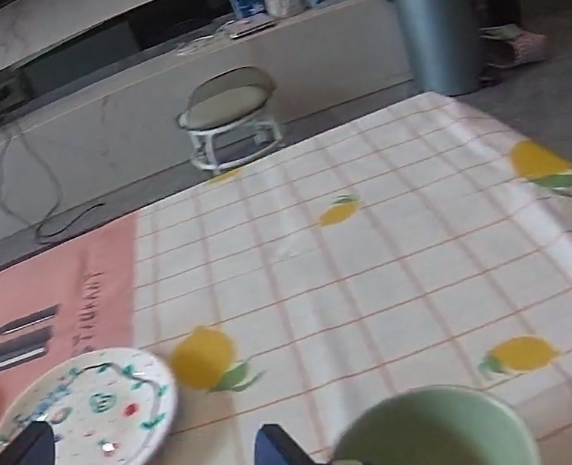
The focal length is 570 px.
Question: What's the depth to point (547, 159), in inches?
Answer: Roughly 19.1 in.

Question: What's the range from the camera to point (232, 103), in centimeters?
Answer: I'd say 144.7 cm.

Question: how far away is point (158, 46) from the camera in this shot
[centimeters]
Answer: Roughly 183.3 cm.

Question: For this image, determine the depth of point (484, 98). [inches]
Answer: Approximately 62.1 in.

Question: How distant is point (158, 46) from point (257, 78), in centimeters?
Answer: 57.3 cm

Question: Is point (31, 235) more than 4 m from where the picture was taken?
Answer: No

